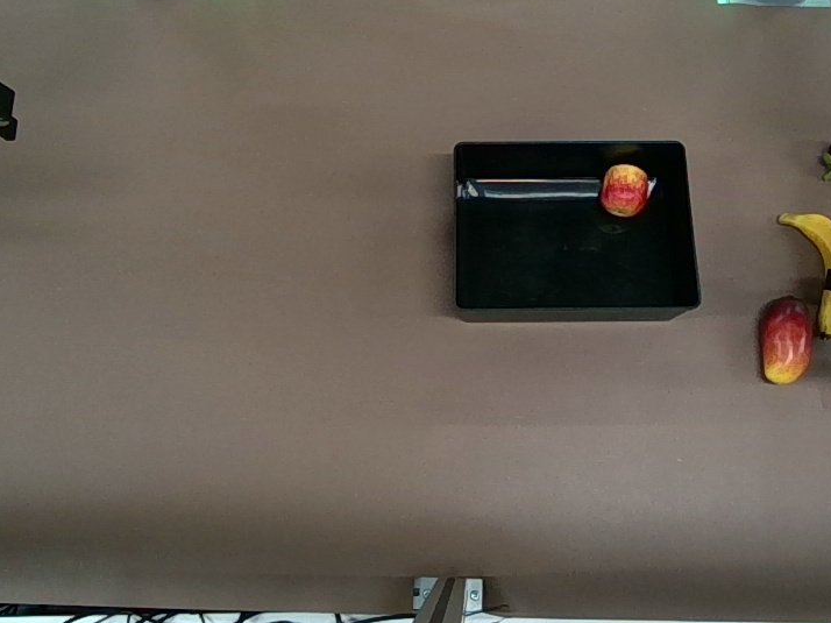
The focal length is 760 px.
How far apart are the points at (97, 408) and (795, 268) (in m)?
1.006
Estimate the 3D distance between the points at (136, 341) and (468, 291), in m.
0.473
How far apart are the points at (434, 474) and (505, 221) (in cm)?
37.2
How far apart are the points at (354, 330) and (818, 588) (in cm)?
69.5
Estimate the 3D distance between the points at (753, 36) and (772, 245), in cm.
35.6
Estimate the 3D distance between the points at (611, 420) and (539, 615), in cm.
26.3
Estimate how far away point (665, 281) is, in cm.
109.8
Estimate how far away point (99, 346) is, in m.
1.066
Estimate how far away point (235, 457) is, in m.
1.019
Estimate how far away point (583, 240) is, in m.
1.114
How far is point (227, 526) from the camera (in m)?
0.989
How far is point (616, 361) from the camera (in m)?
1.064
